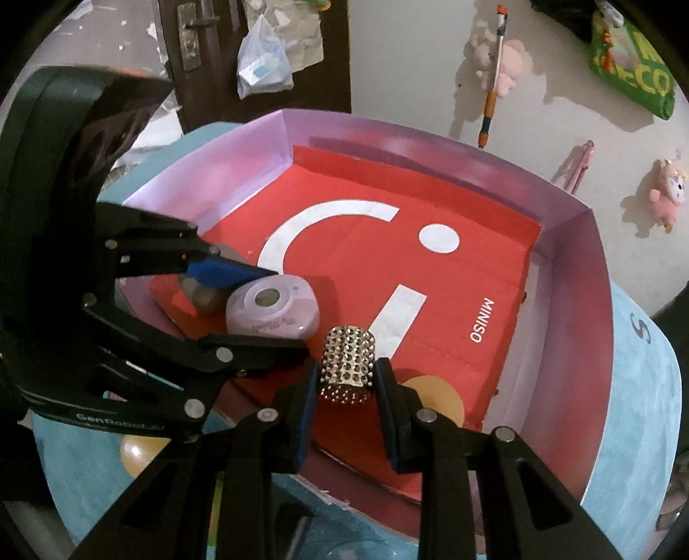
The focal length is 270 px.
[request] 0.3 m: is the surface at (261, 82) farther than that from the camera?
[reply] yes
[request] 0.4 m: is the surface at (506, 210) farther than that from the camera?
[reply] no
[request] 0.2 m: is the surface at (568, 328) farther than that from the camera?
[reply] no
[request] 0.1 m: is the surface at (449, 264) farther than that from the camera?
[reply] yes
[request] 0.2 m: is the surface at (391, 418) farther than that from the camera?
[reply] no
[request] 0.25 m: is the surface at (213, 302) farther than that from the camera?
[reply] no
